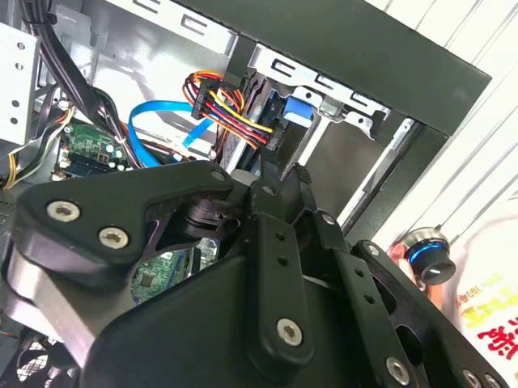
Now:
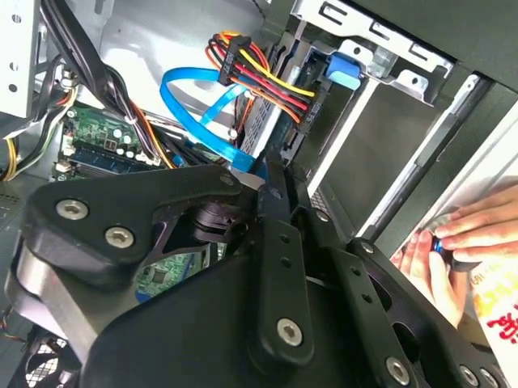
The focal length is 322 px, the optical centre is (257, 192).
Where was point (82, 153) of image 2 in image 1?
[77, 166]
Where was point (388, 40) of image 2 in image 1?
[332, 89]
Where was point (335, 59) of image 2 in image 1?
[290, 101]
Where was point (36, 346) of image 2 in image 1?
[28, 343]
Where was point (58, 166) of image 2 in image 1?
[54, 176]
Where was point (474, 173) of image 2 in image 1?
[446, 192]
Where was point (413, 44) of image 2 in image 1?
[354, 93]
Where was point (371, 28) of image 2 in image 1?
[317, 80]
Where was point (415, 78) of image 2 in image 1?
[361, 118]
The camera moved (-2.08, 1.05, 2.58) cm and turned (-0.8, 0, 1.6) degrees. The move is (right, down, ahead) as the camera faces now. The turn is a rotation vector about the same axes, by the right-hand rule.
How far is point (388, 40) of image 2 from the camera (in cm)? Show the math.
In image 1: (332, 89)
Lens distortion: small
Corrected for the turn = (332, 89) rotated by (0.8, 0, -1.6) degrees = (329, 82)
Parallax in x = 329 − 388 = -59 px
Pixels from centre = 329 − 257 = 72 px
Depth = (focal length × move right − pixels from centre × move ahead) ÷ parallax = (322 × (-2.08) − 72 × 2.58) ÷ (-59) = (-669.76 − 185.76) ÷ (-59) = -855.52 ÷ (-59) = 14.5 cm
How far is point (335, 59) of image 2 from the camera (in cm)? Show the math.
In image 1: (290, 101)
Lens distortion: small
Corrected for the turn = (290, 101) rotated by (0.8, 0, -1.6) degrees = (288, 95)
Parallax in x = 288 − 335 = -47 px
Pixels from centre = 288 − 257 = 31 px
Depth = (focal length × move right − pixels from centre × move ahead) ÷ parallax = (322 × (-2.08) − 31 × 2.58) ÷ (-47) = (-669.76 − 79.98) ÷ (-47) = -749.74 ÷ (-47) = 16.0 cm
